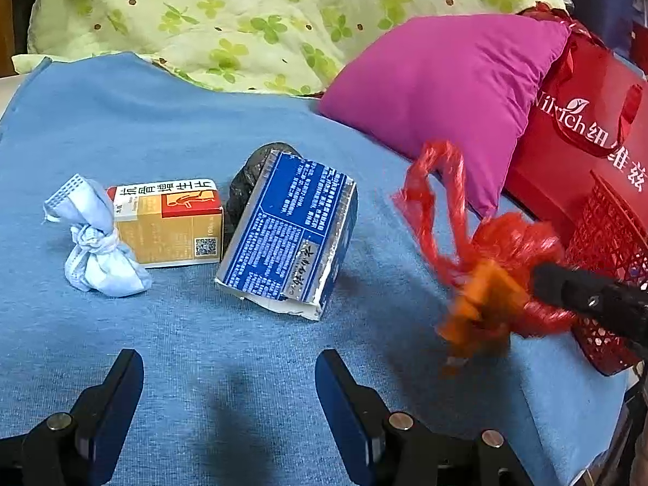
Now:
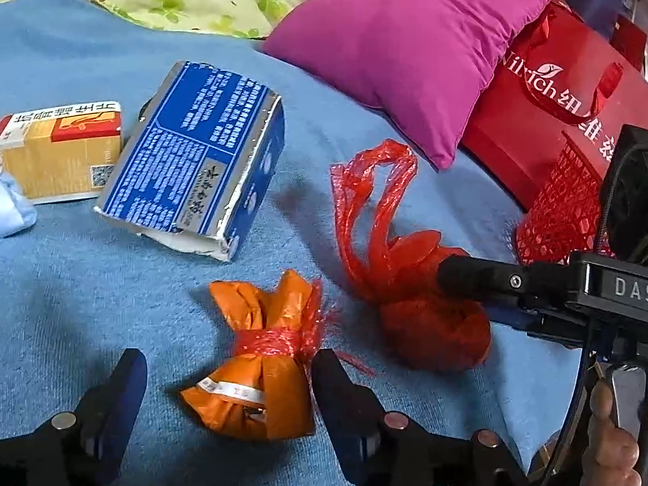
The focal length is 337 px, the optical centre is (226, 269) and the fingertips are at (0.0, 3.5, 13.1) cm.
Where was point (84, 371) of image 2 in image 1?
[209, 410]
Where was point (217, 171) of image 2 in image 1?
[312, 250]
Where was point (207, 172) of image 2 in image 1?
[304, 251]
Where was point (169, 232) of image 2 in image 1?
[277, 299]
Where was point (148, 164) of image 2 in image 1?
[258, 244]
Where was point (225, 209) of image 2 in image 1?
[320, 281]
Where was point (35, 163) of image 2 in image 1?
[146, 234]
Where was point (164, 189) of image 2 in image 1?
[272, 265]
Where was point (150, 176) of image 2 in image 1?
[260, 254]
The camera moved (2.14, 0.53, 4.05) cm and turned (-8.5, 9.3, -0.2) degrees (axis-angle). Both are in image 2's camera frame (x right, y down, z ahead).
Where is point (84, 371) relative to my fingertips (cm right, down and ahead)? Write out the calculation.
In image 1: (209, 410)
Lens distortion: too large to triangulate
Estimated depth ≈ 12.6 cm
Right of the camera ≈ -5.9 cm
Down from the camera ≈ 4.2 cm
Offset = (right, down, depth) - fingertips = (-5.9, 4.2, 12.6) - (0.0, 3.5, 13.1) = (-5.9, 0.7, -0.5) cm
If I closed now, would that point be between the fingertips? no
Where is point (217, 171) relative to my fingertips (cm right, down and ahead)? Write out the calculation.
In image 1: (312, 250)
Lens distortion: too large to triangulate
Estimated depth ≈ 14.2 cm
Right of the camera = (x - centre x) × depth / focal length = (217 - 226) × 14.2 / 337 = -0.4 cm
Down from the camera = (y - centre y) × depth / focal length = (171 - 269) × 14.2 / 337 = -4.1 cm
Offset = (right, down, depth) - fingertips = (-0.4, -4.1, 14.2) - (0.0, 3.5, 13.1) = (-0.4, -7.6, 1.1) cm
If I closed now, would that point be between the fingertips? no
